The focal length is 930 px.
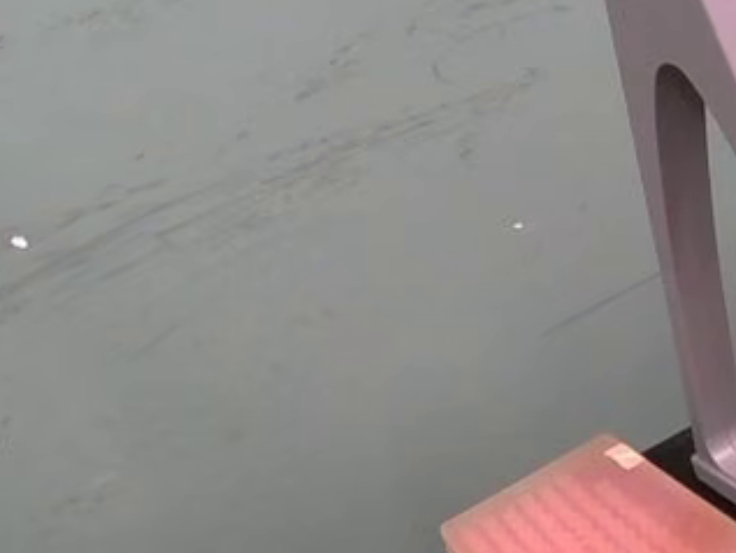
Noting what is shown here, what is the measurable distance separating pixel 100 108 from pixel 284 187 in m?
0.128

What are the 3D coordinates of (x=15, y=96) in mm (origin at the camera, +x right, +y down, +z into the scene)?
(-223, -113, 635)

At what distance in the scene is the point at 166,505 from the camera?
0.708 meters

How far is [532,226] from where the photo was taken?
71.0cm

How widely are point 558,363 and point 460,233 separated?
13.6cm

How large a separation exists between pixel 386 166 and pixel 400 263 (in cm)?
7.3

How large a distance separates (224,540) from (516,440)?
245 mm

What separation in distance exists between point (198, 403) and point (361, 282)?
0.490ft

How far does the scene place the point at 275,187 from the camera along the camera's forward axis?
0.673 m

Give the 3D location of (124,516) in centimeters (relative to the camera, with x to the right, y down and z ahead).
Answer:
(-18.2, 18.1, 70.5)

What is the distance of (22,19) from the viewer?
0.627 m

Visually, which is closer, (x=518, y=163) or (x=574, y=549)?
(x=574, y=549)

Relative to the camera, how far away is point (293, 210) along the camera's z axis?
0.677m

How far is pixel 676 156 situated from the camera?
315 mm

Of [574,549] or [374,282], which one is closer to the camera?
[574,549]

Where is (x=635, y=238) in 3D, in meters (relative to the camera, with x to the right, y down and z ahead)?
(0.213, -0.031, 0.724)

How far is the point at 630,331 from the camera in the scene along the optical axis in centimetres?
73.8

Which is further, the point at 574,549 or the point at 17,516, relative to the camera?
the point at 17,516

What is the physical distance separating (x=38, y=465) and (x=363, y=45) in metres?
0.379

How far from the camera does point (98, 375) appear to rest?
67.9 cm

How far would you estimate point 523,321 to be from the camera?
2.377ft
